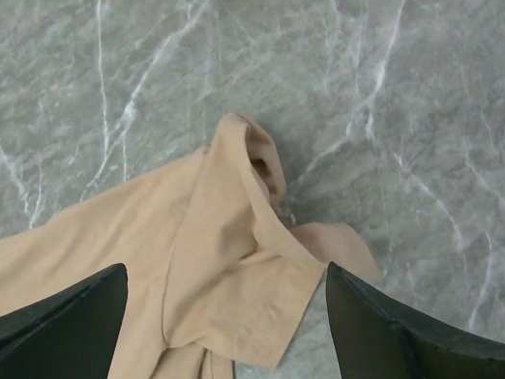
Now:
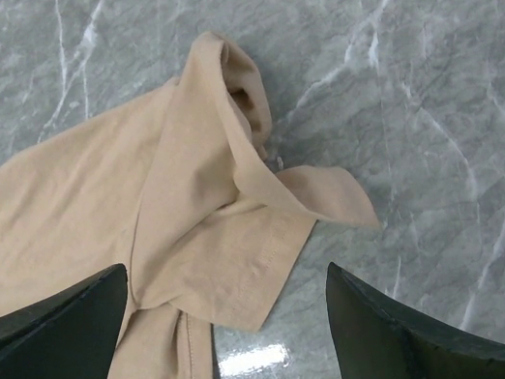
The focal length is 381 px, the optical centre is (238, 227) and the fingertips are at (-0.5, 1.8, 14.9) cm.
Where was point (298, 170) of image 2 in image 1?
[309, 226]
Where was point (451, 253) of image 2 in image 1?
[443, 298]
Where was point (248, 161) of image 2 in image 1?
[266, 218]
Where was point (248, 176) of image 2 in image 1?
[265, 230]
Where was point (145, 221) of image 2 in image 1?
[176, 269]
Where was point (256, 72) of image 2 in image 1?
[273, 145]
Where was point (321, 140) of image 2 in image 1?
[328, 200]
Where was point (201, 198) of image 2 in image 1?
[226, 250]
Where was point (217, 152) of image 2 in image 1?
[240, 210]
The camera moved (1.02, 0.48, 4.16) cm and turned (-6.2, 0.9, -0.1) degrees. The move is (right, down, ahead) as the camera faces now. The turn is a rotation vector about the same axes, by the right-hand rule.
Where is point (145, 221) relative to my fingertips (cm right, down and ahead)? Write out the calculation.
Same point in image 1: (176, 269)
Lens distortion: small
Corrected for the turn = (176, 269) rotated by (6.2, -0.9, 0.1) degrees = (170, 228)
Disparity in x = 170 - 145 = 25 px
Pixels from centre = 170 - 238 = -68 px
Depth = (focal length * move right - pixels from centre * move ahead) / disparity = (381 * 1.02 - (-68) * 4.16) / 25 = (388.62 - (-282.88)) / 25 = 671.5 / 25 = 26.9 cm
Right of the camera = (x - centre x) * depth / focal length = (145 - 238) * 26.9 / 381 = -6.6 cm
Down from the camera = (y - centre y) * depth / focal length = (221 - 227) * 26.9 / 381 = -0.4 cm
Offset = (right, down, depth) - fingertips = (-6.6, -0.4, 26.9) - (-0.5, 1.8, 14.9) = (-6.1, -2.2, 12.0) cm
Between the fingers? no
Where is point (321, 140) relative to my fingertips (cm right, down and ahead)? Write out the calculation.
Same point in image 1: (328, 200)
Lens distortion: small
Corrected for the turn = (328, 200) rotated by (6.2, -0.9, 0.1) degrees = (323, 158)
Disparity in y = 158 - 140 = 18 px
Pixels from centre = 158 - 227 = -69 px
Depth = (focal length * move down - pixels from centre * move ahead) / disparity = (381 * 0.48 - (-69) * 4.16) / 18 = (182.88 - (-287.04)) / 18 = 469.92 / 18 = 26.1 cm
Right of the camera = (x - centre x) * depth / focal length = (321 - 238) * 26.1 / 381 = 5.7 cm
Down from the camera = (y - centre y) * depth / focal length = (140 - 227) * 26.1 / 381 = -6.0 cm
Offset = (right, down, depth) - fingertips = (5.7, -6.0, 26.1) - (-0.5, 1.8, 14.9) = (6.2, -7.8, 11.2) cm
Between the fingers? no
